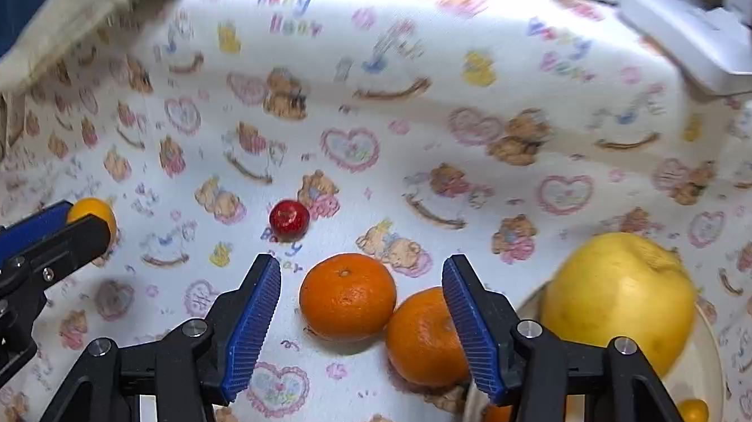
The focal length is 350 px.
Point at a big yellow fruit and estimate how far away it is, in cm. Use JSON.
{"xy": [620, 298], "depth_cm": 10.1}
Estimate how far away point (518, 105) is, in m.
0.15
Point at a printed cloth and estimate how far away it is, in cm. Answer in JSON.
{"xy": [472, 85], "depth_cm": 15.4}
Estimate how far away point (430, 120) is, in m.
0.18
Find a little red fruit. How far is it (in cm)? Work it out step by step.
Location: (289, 217)
Edges: (289, 199), (289, 242)
Apparent size = 242 - 199 = 43 px
Physical size ≈ 2.8 cm
Distance from the camera = focal length × physical size / apparent size = 350 × 2.8 / 43 = 22.8 cm
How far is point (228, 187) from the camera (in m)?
0.24
